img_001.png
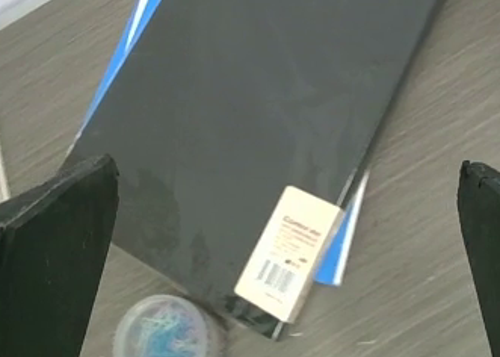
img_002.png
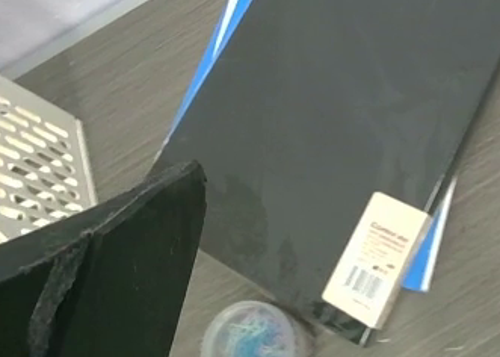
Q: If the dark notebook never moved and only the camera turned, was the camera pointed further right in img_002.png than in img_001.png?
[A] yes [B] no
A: B
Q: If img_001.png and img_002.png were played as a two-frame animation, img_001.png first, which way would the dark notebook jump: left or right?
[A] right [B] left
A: A
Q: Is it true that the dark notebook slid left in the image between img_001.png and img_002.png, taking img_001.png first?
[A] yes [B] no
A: B
